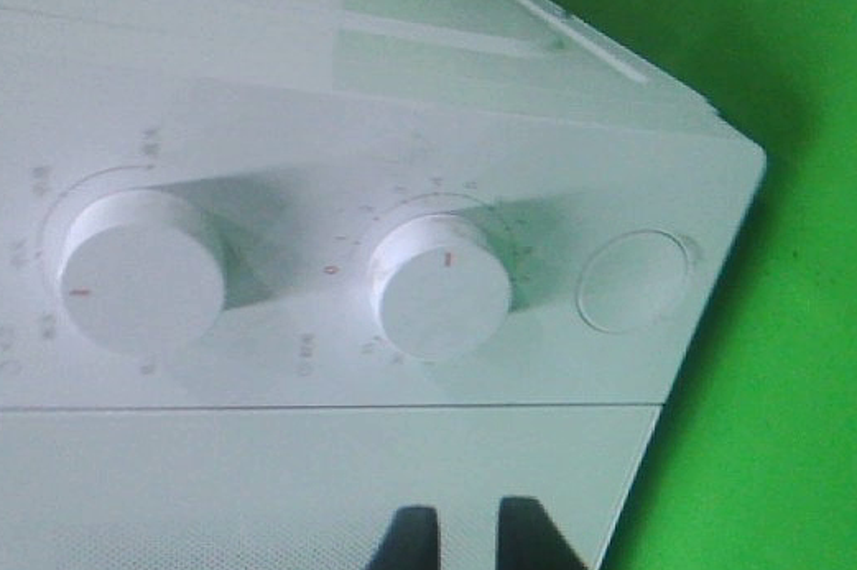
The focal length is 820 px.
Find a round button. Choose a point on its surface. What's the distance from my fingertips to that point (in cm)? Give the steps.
Where the fingertips would meet: at (452, 561), depth ~ 12.0 cm
Round button: at (142, 270), depth ~ 18.9 cm
Ahead = object depth - fingertip depth = 18.9 - 12.0 = 6.9 cm
Right of the fingertips ~ -7.1 cm
Down from the fingertips ~ -4.9 cm
Straight-line distance = sqrt(ahead**2 + right**2 + down**2) = sqrt(6.9**2 + (-7.1)**2 + (-4.9)**2) = 11.0 cm
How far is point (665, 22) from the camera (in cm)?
30.4
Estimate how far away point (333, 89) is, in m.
0.192
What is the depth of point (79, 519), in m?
0.241
